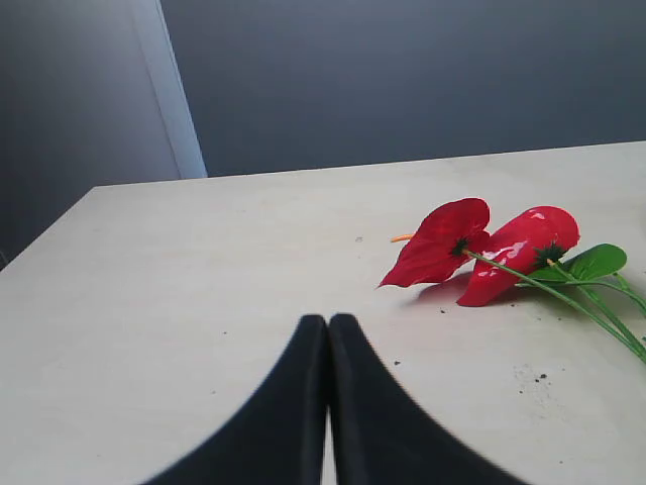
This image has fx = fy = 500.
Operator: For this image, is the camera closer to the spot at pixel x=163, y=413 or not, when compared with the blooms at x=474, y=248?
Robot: yes
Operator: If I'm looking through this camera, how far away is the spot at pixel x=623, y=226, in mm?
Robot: Approximately 509 mm.
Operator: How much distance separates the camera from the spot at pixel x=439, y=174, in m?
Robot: About 0.663 m.
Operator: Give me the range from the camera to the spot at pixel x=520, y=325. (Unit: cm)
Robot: It's roughly 39.5 cm from the lens.
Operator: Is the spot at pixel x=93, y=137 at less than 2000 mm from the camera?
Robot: yes
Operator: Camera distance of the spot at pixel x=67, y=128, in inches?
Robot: Depth: 42.7 in.
